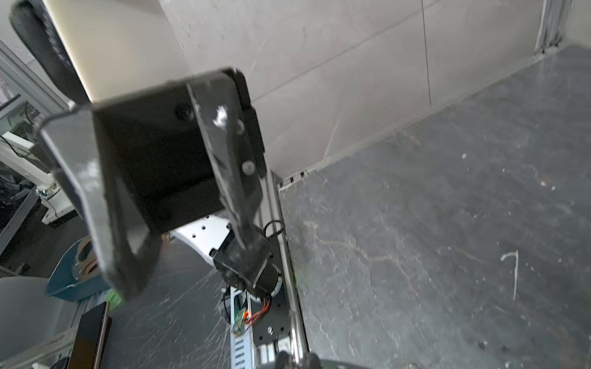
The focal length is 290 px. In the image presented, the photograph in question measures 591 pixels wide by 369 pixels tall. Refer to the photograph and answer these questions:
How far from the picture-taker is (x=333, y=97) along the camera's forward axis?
68.9 centimetres

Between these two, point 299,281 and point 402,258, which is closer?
point 402,258

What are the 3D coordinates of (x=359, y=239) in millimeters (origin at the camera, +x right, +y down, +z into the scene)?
(117, 95, 525)

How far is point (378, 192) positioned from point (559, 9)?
21.81 inches

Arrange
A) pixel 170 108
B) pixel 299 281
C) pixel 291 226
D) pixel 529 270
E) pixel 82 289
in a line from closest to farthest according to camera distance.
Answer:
pixel 170 108
pixel 529 270
pixel 299 281
pixel 291 226
pixel 82 289

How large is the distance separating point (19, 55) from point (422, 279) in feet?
2.54

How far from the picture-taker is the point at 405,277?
0.45 metres

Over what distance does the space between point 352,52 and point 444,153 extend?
280 millimetres

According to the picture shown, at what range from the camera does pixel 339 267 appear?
506 mm

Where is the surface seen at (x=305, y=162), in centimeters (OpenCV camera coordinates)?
(2.6, -5.2, 78.1)

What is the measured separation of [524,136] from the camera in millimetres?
522

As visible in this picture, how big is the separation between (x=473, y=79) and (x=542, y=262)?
0.50 metres

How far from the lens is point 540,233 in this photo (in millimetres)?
407

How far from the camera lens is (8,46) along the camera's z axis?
52.5 cm

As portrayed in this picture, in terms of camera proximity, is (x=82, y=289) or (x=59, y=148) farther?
(x=82, y=289)

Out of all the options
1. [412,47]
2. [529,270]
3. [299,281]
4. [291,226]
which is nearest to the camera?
[529,270]

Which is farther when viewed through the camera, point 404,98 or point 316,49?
point 404,98

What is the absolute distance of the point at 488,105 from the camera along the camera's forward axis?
60.8 centimetres

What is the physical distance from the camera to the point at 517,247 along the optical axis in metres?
0.41

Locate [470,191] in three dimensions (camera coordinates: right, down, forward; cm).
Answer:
(30.3, 1.3, 49.5)

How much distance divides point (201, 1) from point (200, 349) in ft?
1.91

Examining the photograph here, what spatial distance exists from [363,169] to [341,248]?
0.19 meters

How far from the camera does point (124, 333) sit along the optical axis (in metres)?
0.61
